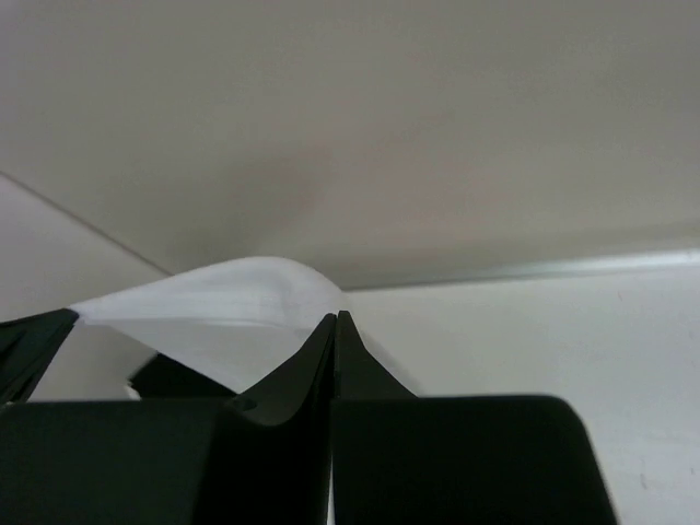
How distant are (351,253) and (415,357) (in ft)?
0.61

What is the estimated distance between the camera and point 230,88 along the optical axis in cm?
41.7

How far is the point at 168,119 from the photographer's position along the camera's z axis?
1.556 feet

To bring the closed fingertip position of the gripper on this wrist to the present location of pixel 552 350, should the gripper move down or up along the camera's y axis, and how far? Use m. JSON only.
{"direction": "down", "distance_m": 0.086}

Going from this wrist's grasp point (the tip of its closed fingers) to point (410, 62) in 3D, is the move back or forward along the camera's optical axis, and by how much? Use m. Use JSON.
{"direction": "forward", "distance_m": 0.207}

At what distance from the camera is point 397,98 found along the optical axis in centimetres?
39.3

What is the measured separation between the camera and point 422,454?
0.102 ft

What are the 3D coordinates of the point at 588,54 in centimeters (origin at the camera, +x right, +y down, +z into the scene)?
(18.0, -16.1, 32.2)

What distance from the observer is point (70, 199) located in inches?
27.16

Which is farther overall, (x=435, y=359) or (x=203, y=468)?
(x=435, y=359)

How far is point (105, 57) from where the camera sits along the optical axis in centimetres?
41.5

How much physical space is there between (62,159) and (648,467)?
2.640 feet

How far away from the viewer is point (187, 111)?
1.497 feet

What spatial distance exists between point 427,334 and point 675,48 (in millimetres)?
431

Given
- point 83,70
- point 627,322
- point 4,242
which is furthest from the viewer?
point 4,242

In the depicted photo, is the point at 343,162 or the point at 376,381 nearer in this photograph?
the point at 376,381

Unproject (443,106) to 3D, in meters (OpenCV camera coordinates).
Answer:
(0.083, -0.146, 0.391)

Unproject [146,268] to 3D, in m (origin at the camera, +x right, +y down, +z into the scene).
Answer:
(-0.430, 0.004, 0.893)

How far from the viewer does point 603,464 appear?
45.8 cm

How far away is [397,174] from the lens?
48.8 centimetres

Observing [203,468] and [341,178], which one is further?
[341,178]

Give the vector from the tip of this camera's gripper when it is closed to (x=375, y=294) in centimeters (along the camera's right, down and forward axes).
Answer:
(4.4, 2.7, 56.0)

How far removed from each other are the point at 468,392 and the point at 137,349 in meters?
0.66

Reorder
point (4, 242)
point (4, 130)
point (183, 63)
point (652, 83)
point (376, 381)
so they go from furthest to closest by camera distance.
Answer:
point (4, 242) > point (4, 130) > point (183, 63) > point (652, 83) > point (376, 381)

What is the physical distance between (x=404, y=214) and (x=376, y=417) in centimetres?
53.4

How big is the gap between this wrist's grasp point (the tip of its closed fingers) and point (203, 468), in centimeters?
11.8

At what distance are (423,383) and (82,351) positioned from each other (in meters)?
0.60
